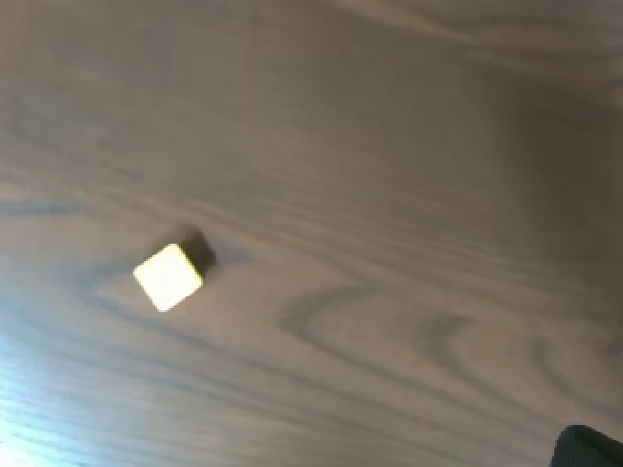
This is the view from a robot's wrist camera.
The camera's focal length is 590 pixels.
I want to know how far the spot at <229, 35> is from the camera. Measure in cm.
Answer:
approx. 39.7 centimetres
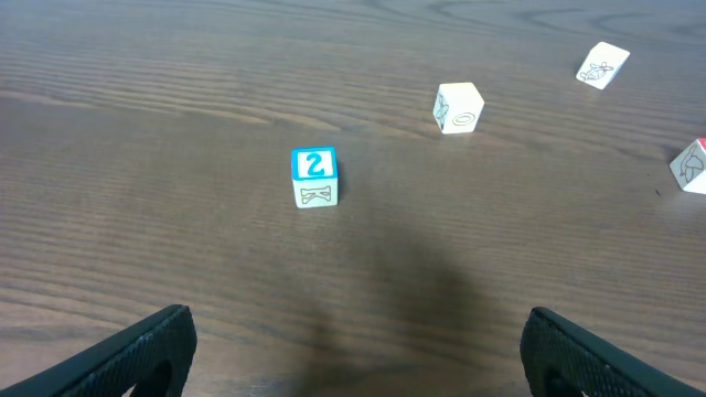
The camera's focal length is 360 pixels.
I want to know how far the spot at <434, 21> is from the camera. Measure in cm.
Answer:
approx. 43.3 centimetres
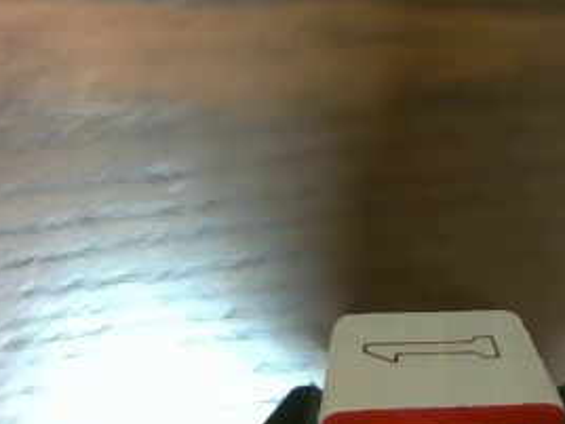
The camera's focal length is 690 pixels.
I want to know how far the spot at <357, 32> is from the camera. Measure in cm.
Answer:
approx. 10.0 centimetres
